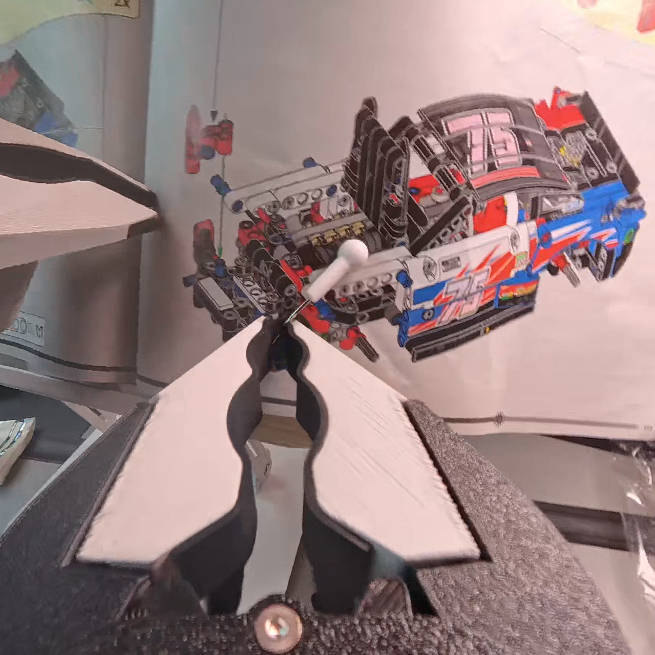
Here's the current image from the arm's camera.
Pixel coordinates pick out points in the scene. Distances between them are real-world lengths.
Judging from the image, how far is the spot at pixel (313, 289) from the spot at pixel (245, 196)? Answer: About 1.6 inches.
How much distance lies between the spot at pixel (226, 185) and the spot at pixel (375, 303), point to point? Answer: About 2.7 inches.
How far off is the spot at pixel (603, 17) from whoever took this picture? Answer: About 6.3 inches.
